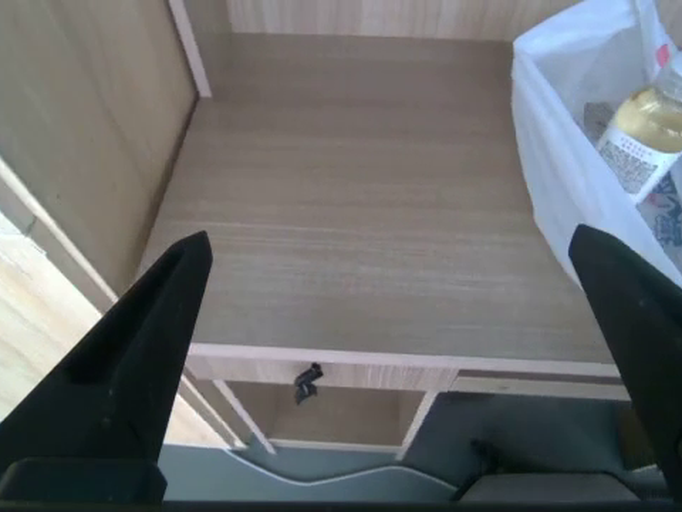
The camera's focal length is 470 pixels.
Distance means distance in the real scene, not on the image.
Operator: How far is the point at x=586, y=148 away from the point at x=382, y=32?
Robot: 373 mm
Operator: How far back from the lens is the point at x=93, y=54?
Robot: 378 mm
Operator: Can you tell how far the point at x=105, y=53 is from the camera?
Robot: 393 mm
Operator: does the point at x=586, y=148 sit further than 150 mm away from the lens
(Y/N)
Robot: Y
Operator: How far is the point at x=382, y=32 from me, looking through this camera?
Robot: 645 mm
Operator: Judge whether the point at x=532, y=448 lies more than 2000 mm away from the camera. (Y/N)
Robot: N
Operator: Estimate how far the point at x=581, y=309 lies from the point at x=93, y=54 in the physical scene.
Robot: 466 mm
